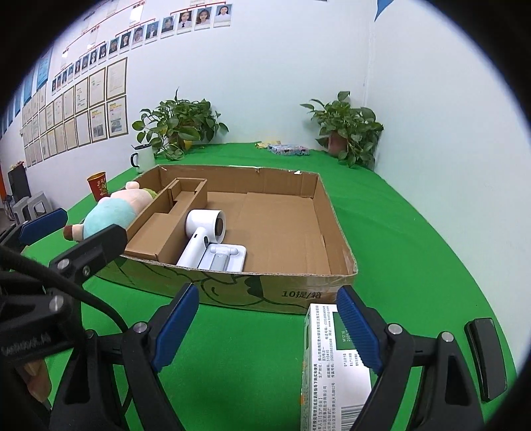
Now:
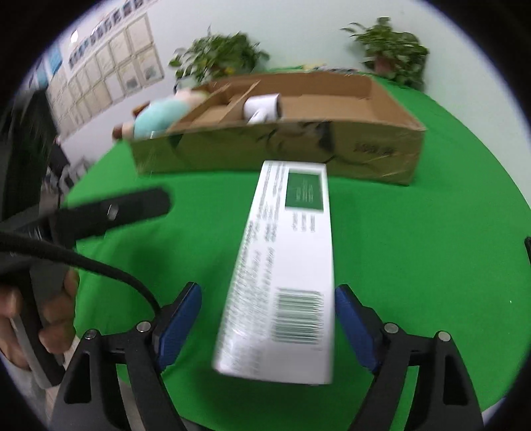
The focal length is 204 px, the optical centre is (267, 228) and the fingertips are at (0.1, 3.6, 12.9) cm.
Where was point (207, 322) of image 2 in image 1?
out of view
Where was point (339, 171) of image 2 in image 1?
[268, 309]
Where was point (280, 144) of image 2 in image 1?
[213, 288]
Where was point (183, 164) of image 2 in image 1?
[128, 281]
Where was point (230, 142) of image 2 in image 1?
[169, 276]
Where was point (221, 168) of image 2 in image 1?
[162, 293]
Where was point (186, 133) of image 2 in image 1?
[130, 258]
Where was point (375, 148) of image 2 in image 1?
[302, 294]
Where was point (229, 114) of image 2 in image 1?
[170, 237]
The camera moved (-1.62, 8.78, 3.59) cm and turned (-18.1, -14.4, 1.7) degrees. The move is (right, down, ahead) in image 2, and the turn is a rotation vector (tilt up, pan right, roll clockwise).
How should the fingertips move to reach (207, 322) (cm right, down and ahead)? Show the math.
Same point in image 1: out of view, so can't triangulate
Estimated depth ~ 14.4 cm
Right of the camera ~ -4.7 cm
Down from the camera ~ 7.4 cm
Offset = (right, down, depth) - fingertips = (-4.7, 7.4, 14.4) - (0.1, 3.6, 12.9) = (-4.8, 3.8, 1.5) cm
Between the fingers? no
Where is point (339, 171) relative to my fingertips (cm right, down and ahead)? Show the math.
Same point in image 1: (268, 309)
Lens distortion: too large to triangulate
Estimated depth ~ 22.0 cm
Right of the camera ~ 8.4 cm
Down from the camera ~ -6.6 cm
Offset = (right, down, depth) - fingertips = (8.4, -6.6, 22.0) - (0.1, 3.6, 12.9) = (8.3, -10.2, 9.1) cm
Between the fingers? no
